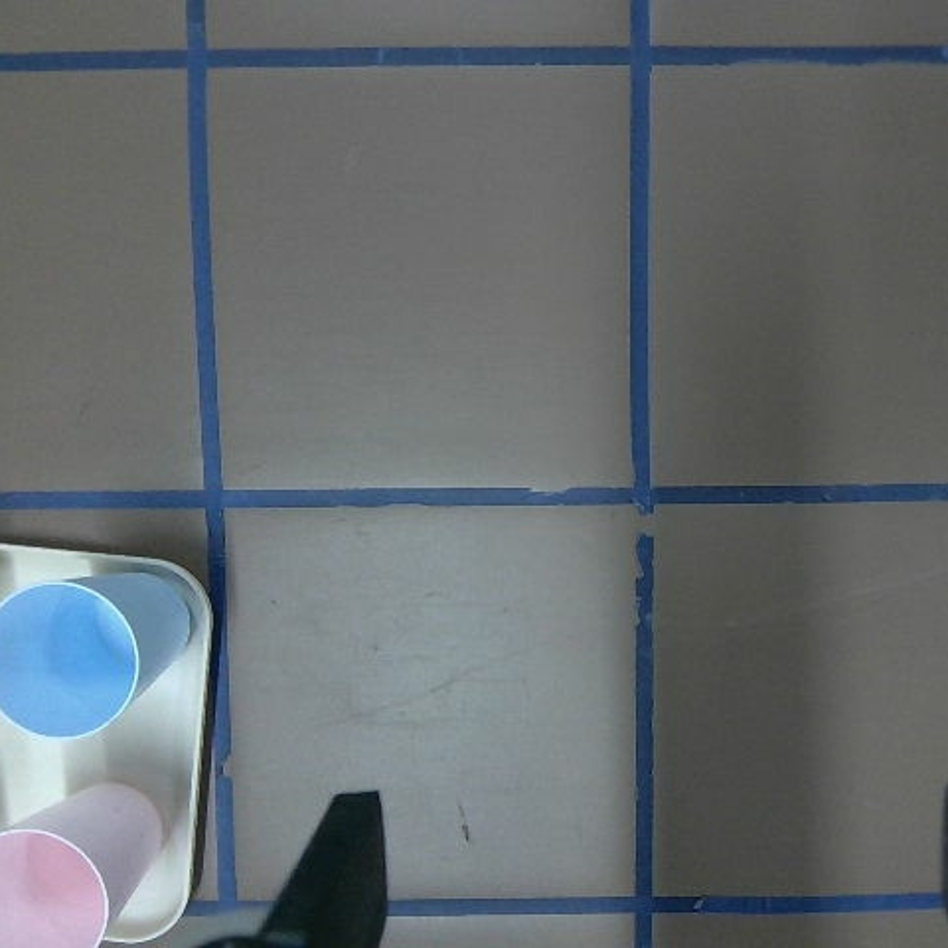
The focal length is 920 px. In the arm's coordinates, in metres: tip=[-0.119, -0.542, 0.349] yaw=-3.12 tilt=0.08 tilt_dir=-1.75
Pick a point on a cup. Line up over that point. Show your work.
Cup: at (76, 650)
Where the gripper would land: (606, 558)
Gap right in the picture ≈ -0.283 m
Gap up in the picture ≈ -0.040 m
Picture right, in the arm's axes = (cos(yaw), sin(yaw)) = (cos(-3.12), sin(-3.12)) = (-1.000, -0.022)
Picture up, in the arm's axes = (-sin(yaw), cos(yaw)) = (0.022, -1.000)
Move = gap right × picture right + gap up × picture up = -0.283 × (-1.000, -0.022) + (-0.040) × (0.022, -1.000) = (0.282, 0.046) m
Goal = tip + move = (-0.119, -0.542) + (0.282, 0.046) = (0.163, -0.496) m
Length of the move = √(0.282² + 0.046²) = 0.286 m
Lined up before the move (within 0.02 m)? 0.286 ≥ 0.02, so no
